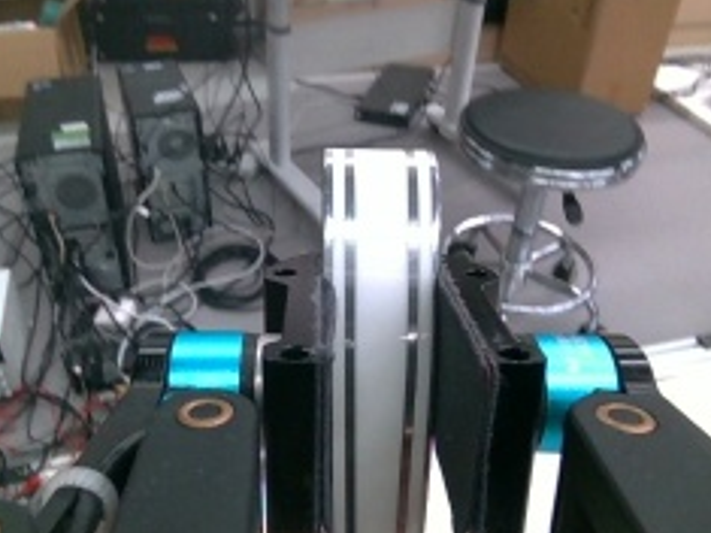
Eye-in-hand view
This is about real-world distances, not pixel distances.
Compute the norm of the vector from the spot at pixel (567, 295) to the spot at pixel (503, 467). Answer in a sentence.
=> As the crow flies, the spot at pixel (567, 295) to the spot at pixel (503, 467) is 1.43 m.
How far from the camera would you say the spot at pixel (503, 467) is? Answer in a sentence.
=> The range from the camera to the spot at pixel (503, 467) is 0.08 m.
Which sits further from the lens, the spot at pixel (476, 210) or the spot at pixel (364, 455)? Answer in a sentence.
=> Comparing the spot at pixel (364, 455) with the spot at pixel (476, 210), the object at greater depth is the spot at pixel (476, 210).
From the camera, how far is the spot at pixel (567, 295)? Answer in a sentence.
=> The spot at pixel (567, 295) has a depth from the camera of 1.43 m.
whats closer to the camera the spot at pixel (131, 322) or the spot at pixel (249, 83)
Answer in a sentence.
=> Comparing the spot at pixel (131, 322) and the spot at pixel (249, 83), the smaller distance from the camera belongs to the spot at pixel (131, 322).
